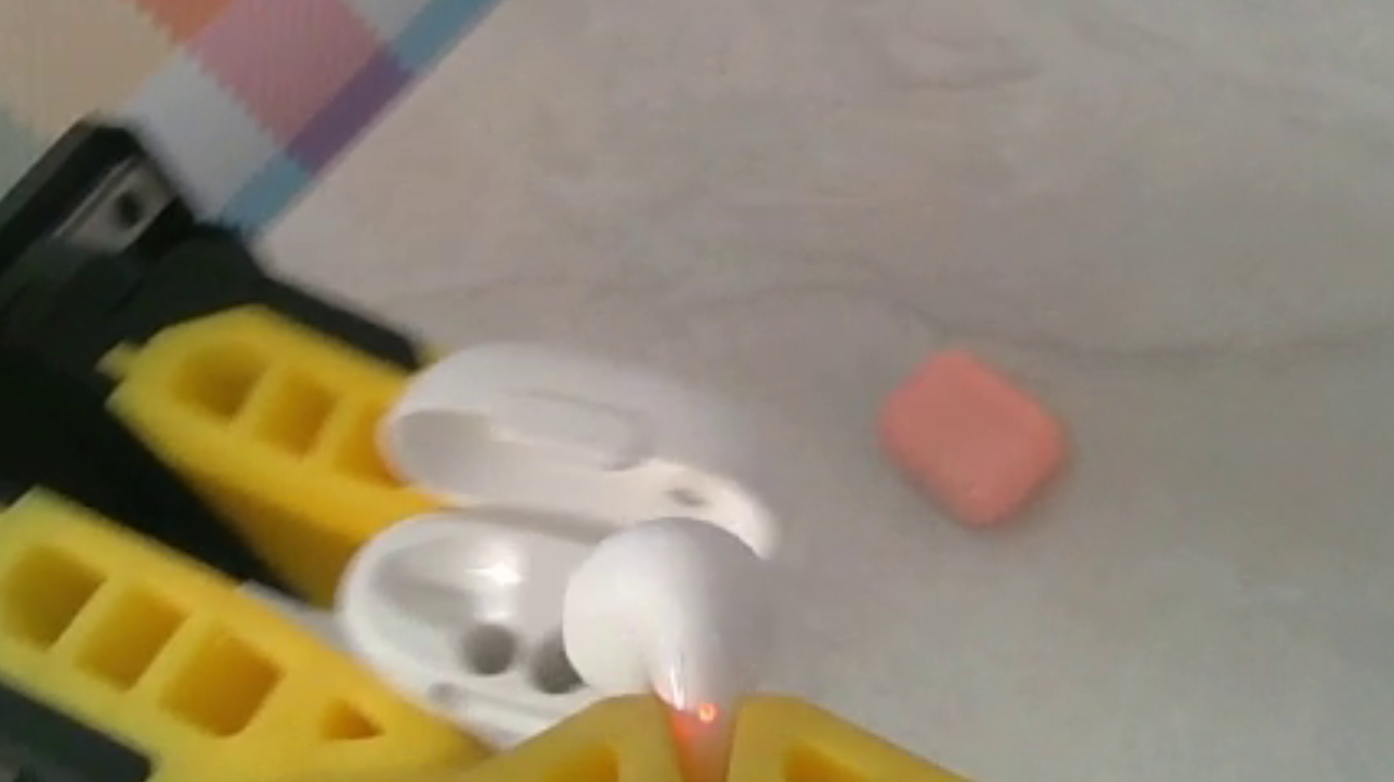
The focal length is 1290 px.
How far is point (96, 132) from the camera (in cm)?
19.2
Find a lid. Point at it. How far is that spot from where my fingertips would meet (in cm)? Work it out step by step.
Where the fingertips would meet: pixel (705, 774), depth: about 9.3 cm
Lid: pixel (538, 430), depth: about 13.4 cm
Forward = object depth - fingertip depth = 13.4 - 9.3 = 4.1 cm
Right of the fingertips: about -1.7 cm
Down from the fingertips: about -2.0 cm
Distance = sqrt(forward^2 + right^2 + down^2) = sqrt(4.1^2 + (-1.7)^2 + (-2.0)^2) = 4.9 cm
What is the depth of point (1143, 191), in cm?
45.7
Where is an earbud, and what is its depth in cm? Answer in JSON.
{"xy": [669, 610], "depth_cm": 9.4}
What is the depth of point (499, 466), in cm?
14.1
